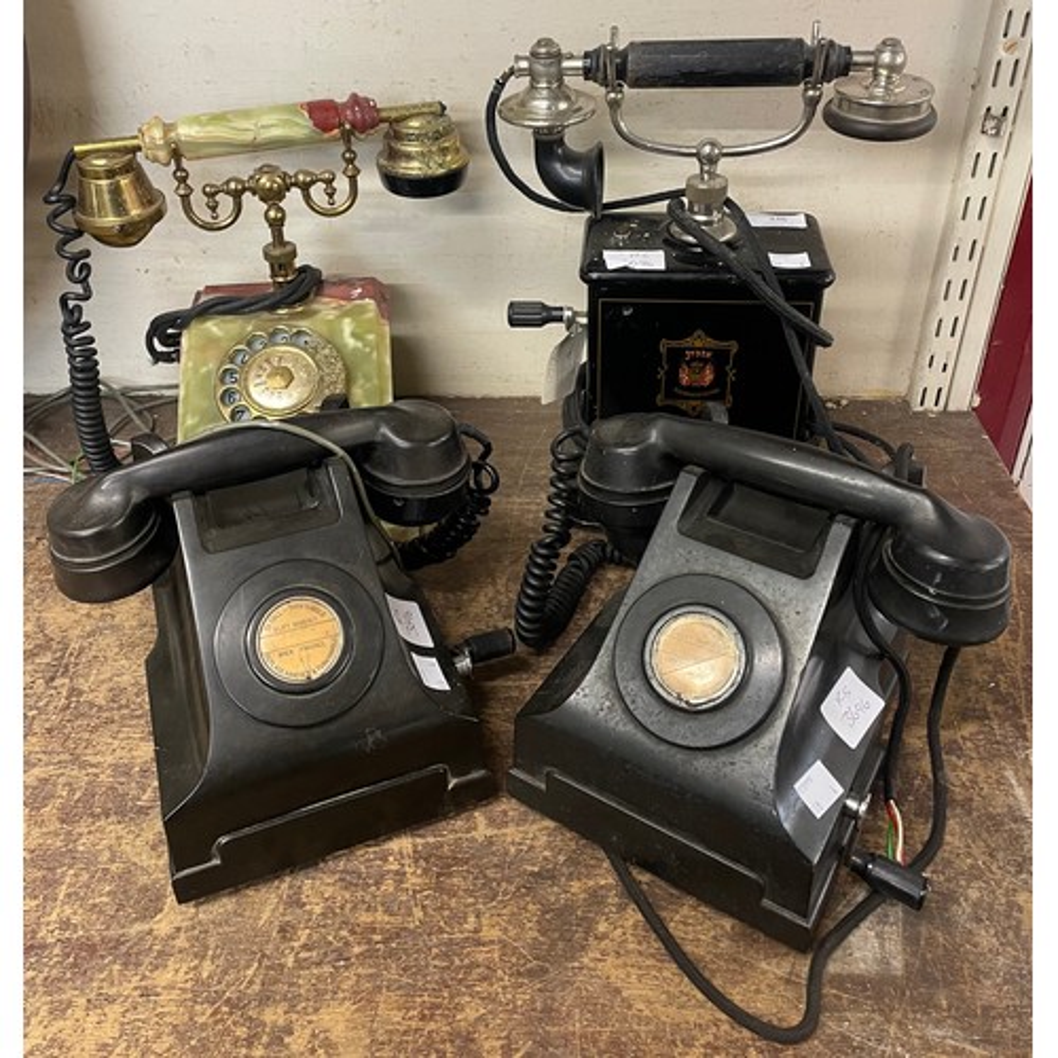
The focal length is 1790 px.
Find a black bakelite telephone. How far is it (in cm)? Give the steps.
Pixel: (745, 663)
Edge pixels: (690, 976), (792, 443)
Size in the image = √((792 − 690)² + (976 − 443)²) = 543 px
True size ≈ 25.1 cm
Depth = focal length × true size / size in the image = 1790 × 25.1 / 543 = 82.7 cm
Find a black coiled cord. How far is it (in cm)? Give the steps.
Pixel: (79, 333)
Edge pixels: (66, 155), (96, 472)
Size in the image = √((96 − 66)² + (472 − 155)²) = 318 px
True size ≈ 18.4 cm
Depth = focal length × true size / size in the image = 1790 × 18.4 / 318 = 103.6 cm
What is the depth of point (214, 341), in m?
1.042
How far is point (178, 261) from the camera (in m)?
1.117
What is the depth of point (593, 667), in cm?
84.6
